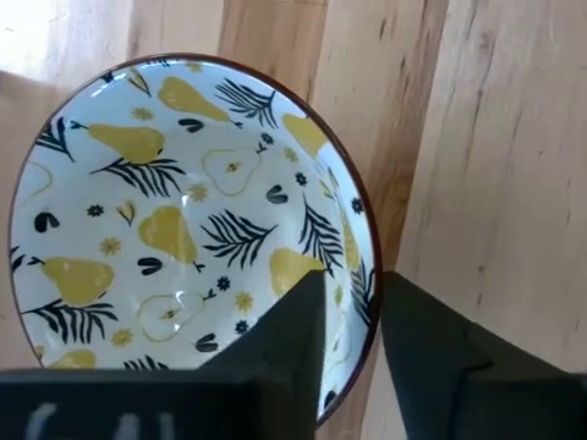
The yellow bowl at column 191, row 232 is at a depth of 14.7 centimetres.
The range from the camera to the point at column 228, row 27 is 16.5 centimetres.
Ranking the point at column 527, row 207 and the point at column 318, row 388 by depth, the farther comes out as the point at column 527, row 207.
